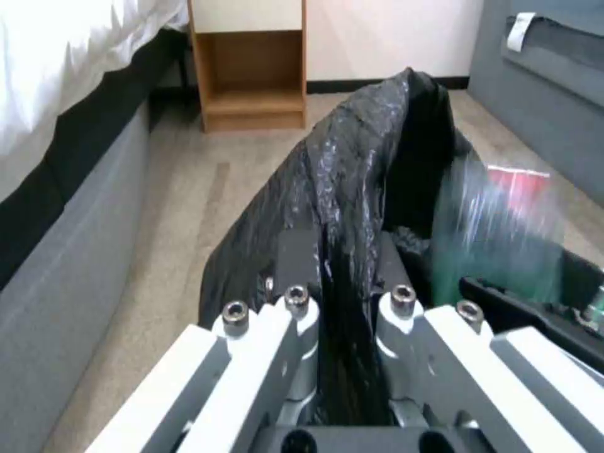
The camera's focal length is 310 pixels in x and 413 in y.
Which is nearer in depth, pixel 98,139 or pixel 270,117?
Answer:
Pixel 98,139.
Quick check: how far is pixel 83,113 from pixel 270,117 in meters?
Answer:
~0.703 metres.
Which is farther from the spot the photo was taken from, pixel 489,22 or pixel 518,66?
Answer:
Pixel 489,22.
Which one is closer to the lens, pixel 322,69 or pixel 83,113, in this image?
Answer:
Pixel 83,113.
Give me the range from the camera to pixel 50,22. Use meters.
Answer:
~0.388 metres.
